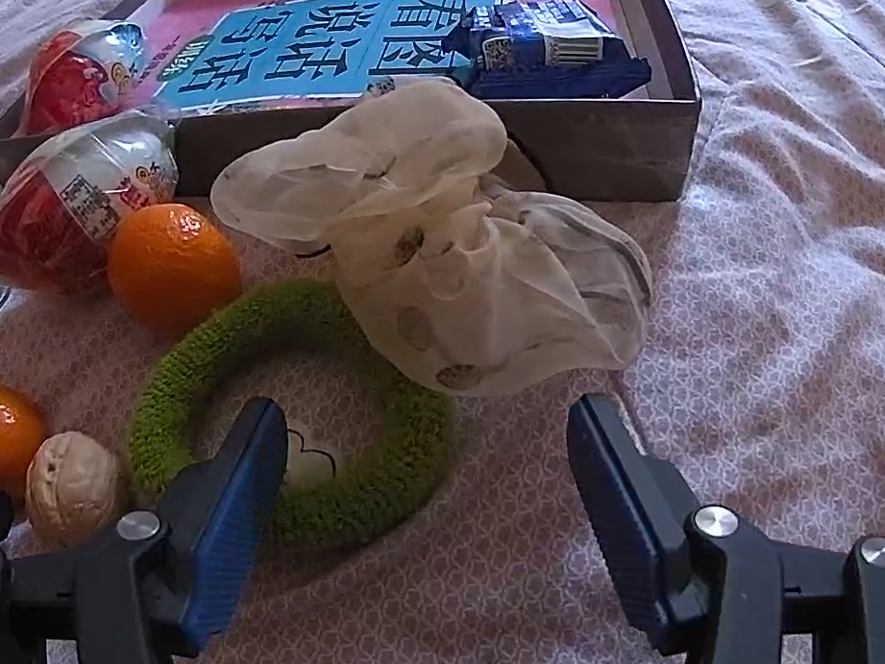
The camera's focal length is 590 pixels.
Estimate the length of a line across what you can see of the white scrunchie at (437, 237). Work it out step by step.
Real span: about 7.6 cm
Opposite edges: (314, 131), (601, 369)
Span in pixels = sqrt((601 - 314)^2 + (369 - 131)^2) = 373 px
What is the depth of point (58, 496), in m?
0.12
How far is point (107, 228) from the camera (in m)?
0.15
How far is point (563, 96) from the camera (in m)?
0.20
